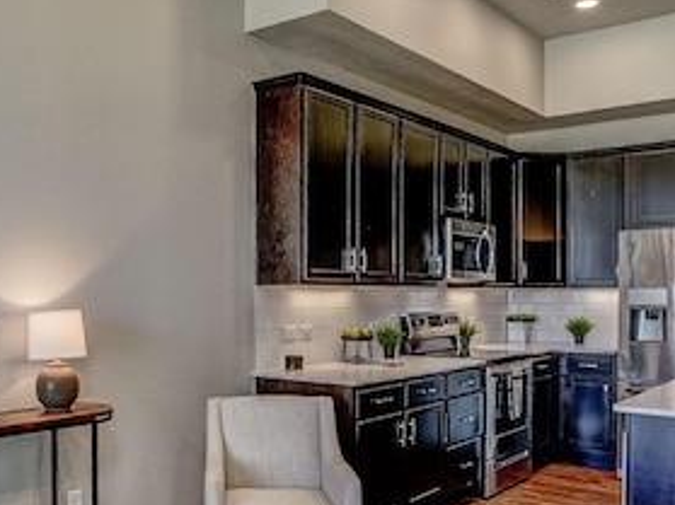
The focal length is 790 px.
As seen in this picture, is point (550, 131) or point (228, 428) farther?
point (550, 131)

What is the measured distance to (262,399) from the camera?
370cm

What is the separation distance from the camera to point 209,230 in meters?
4.15

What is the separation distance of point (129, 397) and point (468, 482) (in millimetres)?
2570

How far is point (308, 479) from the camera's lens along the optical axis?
367 cm

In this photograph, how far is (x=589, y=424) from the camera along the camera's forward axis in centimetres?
648

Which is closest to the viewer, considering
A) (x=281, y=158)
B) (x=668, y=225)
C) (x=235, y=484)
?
(x=235, y=484)

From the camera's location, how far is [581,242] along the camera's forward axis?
6.89 metres

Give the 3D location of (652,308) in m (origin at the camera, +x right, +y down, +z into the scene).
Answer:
(2.31, 0.44, 6.34)

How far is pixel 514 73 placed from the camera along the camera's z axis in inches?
248

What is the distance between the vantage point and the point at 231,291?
14.0 feet

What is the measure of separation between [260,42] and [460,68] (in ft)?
5.05

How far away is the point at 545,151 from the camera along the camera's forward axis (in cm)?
752

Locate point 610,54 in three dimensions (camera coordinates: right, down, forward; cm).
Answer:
(205, -151, 660)

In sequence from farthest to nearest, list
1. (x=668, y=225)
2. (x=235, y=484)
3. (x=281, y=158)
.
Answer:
(x=668, y=225) → (x=281, y=158) → (x=235, y=484)

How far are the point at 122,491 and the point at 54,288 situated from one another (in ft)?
3.43

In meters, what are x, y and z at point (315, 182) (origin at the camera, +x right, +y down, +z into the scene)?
(-0.14, -0.38, 4.43)

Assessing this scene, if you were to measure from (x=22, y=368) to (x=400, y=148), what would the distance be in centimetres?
294

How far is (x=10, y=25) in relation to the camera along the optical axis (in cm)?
320

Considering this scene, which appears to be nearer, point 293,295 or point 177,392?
point 177,392

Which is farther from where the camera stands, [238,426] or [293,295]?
[293,295]

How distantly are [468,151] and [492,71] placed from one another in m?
0.59

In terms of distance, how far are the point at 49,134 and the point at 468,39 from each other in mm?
3240
